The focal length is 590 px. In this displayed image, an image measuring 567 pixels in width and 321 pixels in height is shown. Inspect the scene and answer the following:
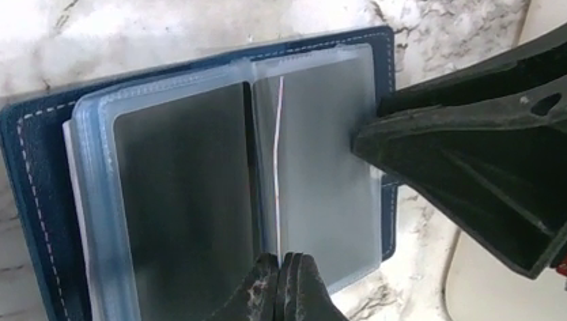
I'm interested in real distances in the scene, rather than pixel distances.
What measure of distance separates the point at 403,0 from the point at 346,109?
0.186 ft

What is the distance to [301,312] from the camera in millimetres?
99

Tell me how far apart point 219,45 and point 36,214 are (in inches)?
3.06

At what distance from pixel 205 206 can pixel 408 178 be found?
7.9cm

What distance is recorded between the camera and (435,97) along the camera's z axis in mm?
213

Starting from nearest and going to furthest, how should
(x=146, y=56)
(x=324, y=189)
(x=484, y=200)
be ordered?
(x=146, y=56), (x=484, y=200), (x=324, y=189)

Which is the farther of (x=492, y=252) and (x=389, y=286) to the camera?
(x=389, y=286)

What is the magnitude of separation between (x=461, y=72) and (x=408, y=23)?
0.157 ft

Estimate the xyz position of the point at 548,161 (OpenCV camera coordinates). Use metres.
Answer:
(0.080, 0.000, 0.174)

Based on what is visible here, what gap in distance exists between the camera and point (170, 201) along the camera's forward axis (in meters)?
0.16

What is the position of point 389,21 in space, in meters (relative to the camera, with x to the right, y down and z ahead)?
(0.043, -0.056, 0.240)

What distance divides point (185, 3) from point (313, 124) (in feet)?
0.20

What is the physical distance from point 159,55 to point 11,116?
0.167ft

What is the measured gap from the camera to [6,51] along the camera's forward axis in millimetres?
149

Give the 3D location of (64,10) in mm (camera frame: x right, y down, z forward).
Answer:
(-56, -38, 156)

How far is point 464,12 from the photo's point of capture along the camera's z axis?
272mm

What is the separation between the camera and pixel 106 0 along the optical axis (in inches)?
6.43

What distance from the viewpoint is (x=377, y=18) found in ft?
0.77

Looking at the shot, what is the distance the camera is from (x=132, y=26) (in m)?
0.17

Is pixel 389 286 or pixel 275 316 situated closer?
pixel 275 316

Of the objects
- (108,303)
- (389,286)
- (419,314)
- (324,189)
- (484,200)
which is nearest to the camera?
(108,303)

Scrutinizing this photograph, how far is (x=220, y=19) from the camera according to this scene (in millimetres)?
188
